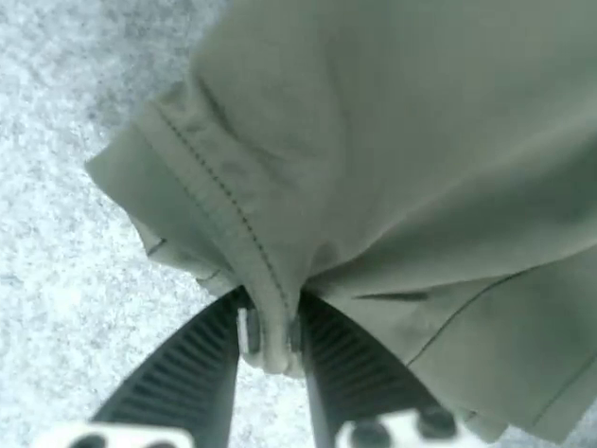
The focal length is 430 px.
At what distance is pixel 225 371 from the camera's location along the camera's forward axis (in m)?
0.098

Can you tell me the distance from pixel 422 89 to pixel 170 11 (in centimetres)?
7.5

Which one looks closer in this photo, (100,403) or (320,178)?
(320,178)

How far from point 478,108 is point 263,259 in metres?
0.074

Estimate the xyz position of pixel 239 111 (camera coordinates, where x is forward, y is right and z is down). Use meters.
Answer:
(0.118, -0.016, -0.031)

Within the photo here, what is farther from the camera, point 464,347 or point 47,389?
point 47,389

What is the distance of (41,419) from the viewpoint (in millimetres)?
182

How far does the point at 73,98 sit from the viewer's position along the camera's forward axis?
132mm

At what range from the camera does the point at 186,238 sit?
0.125 metres

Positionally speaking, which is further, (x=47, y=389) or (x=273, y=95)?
(x=47, y=389)

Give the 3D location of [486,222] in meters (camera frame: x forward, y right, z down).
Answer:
(0.135, 0.059, -0.001)

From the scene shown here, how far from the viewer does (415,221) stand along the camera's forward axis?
0.441 ft

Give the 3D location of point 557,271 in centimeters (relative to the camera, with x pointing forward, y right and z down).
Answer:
(14.7, 8.9, 1.6)

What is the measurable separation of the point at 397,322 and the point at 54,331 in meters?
0.130

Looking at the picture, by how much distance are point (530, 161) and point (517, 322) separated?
2.28 inches

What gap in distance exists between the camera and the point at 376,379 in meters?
0.091

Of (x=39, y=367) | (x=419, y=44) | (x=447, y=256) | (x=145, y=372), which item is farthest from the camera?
(x=39, y=367)

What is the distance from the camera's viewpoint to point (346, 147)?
12.3cm

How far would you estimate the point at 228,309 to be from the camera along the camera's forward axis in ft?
0.386

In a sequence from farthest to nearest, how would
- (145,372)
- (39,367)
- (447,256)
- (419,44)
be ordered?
(39,367), (447,256), (419,44), (145,372)

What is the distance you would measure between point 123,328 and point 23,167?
68 millimetres

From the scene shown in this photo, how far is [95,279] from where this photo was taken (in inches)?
6.18

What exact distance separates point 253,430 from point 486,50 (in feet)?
0.566
